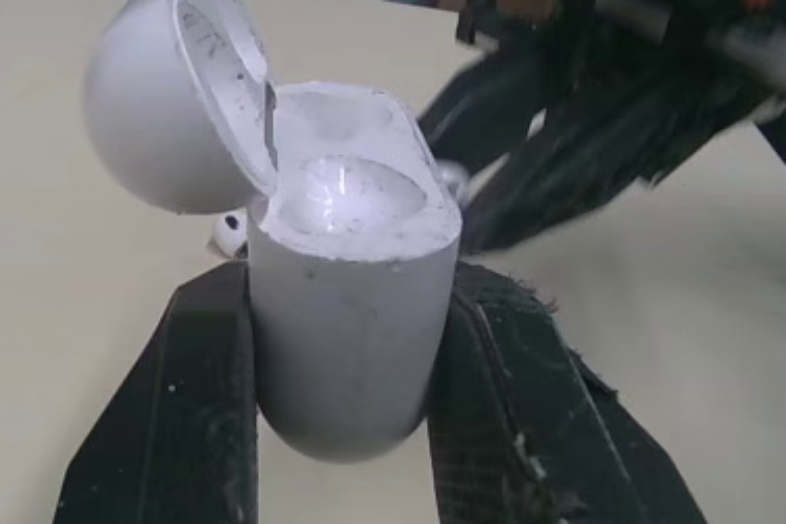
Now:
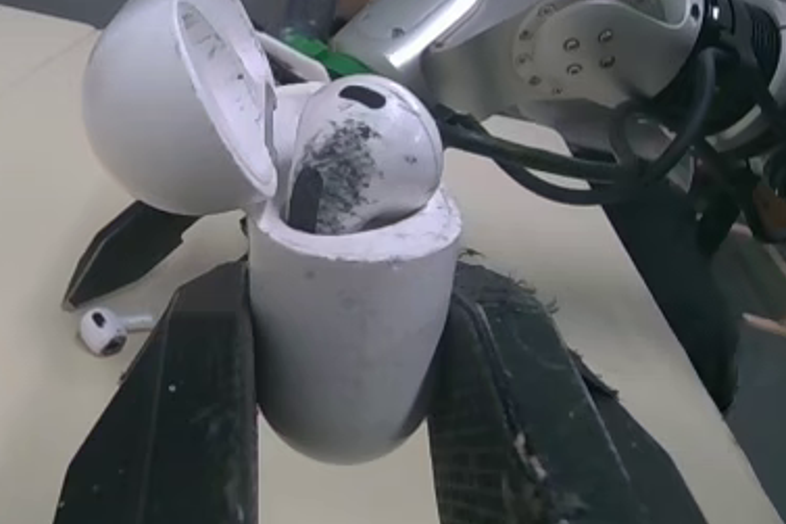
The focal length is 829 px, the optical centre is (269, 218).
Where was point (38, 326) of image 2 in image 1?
[168, 239]
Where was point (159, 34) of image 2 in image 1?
on the gripper
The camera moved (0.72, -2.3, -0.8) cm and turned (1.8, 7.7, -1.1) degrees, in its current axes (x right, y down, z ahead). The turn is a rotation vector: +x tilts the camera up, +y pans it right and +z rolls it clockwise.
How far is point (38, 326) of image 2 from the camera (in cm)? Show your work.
Same point in image 1: (168, 239)
Lens distortion: small
With the camera's turn undone = (168, 239) rotated by (-1.8, -7.7, 1.1) degrees = (51, 263)
Parallax in y = 263 − 326 = -63 px
Pixels from centre = 263 − 218 = 45 px
Depth = (focal length × move down − pixels from centre × move ahead) ÷ parallax = (829 × (-2.3) − 45 × (-0.8)) ÷ (-63) = (-1906.7 − (-36)) ÷ (-63) = -1870.7 ÷ (-63) = 29.7 cm
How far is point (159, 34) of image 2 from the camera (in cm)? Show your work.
Same point in image 1: it moves with the camera, so can't triangulate
Estimated depth ≈ 7.0 cm
